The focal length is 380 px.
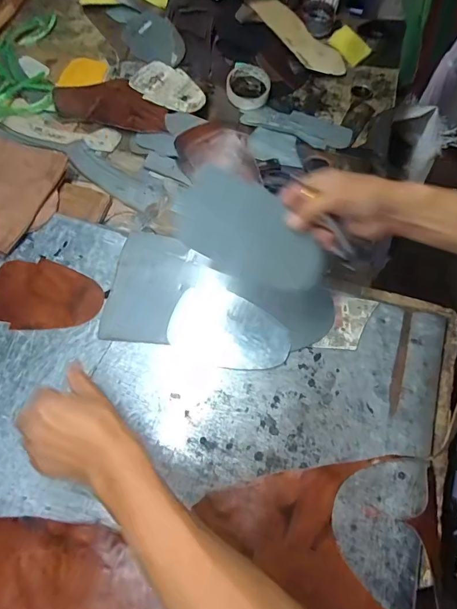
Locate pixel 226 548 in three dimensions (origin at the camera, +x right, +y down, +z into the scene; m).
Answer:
(-0.001, 0.177, 0.289)

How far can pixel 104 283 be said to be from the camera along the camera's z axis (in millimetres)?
548

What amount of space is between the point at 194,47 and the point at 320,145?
330 mm

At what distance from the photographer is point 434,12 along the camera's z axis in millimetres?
809

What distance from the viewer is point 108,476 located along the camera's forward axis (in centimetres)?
32.7

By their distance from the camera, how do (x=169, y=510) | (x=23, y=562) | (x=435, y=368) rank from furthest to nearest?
(x=435, y=368) → (x=23, y=562) → (x=169, y=510)

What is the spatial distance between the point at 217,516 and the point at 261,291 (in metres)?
0.28

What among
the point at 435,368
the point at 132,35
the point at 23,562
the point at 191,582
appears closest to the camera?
the point at 191,582

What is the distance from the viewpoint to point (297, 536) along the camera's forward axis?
0.42m

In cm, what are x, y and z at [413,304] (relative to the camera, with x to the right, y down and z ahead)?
(25.1, -0.1, 51.0)

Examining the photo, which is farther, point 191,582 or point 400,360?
point 400,360

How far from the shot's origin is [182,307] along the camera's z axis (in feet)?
1.74

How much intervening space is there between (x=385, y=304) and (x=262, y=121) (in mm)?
436

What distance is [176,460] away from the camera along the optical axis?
45.5 cm

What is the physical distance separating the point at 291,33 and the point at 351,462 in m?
0.81

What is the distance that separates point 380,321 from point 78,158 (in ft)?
1.84

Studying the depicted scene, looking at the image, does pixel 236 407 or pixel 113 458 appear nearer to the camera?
pixel 113 458

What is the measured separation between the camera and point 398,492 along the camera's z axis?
0.43 metres

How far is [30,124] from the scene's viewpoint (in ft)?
2.26

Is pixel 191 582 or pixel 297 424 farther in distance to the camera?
pixel 297 424

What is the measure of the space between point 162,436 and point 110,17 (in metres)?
0.91

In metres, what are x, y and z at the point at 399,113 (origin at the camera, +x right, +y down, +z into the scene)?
(0.406, -0.455, 0.870)

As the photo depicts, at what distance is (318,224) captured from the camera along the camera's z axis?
16.51 inches
